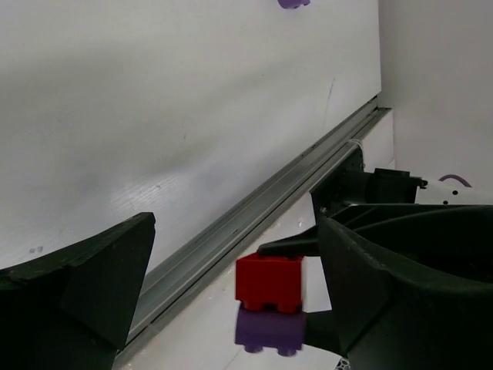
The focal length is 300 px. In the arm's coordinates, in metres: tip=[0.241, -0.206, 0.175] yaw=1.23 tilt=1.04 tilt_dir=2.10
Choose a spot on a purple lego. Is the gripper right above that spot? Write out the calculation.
Purple lego: pixel (273, 329)
Where the gripper would land: (99, 185)
Gap right in the image ~ 0.000 m
Gap up in the image ~ -0.048 m
Image right, in the arm's axes = (cos(yaw), sin(yaw)) = (cos(1.23), sin(1.23)) = (0.334, 0.942)
Image up, in the arm's axes = (-sin(yaw), cos(yaw)) = (-0.942, 0.334)
Move = gap right * image right + gap up * image up = 0.000 * (0.334, 0.942) + (-0.048) * (-0.942, 0.334) = (0.045, -0.016) m
Goal = tip + move = (0.241, -0.206) + (0.045, -0.016) = (0.286, -0.222) m
Length of the move = sqrt(0.045**2 + (-0.016)**2) = 0.048 m
Lined up (within 0.02 m)? 0.048 >= 0.02, so no
